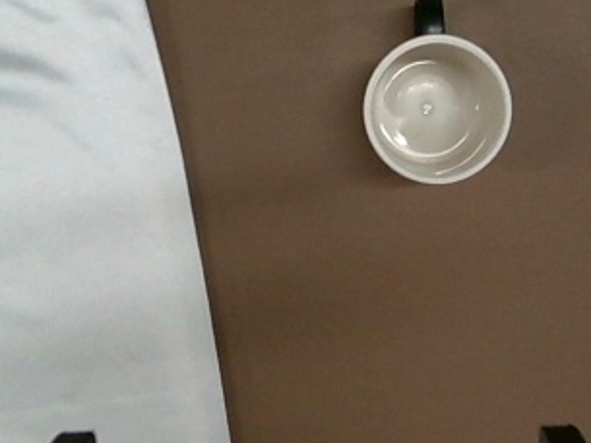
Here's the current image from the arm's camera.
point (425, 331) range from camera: 58 centimeters
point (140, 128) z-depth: 57 centimeters
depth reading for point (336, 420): 59 centimeters
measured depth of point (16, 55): 57 centimeters
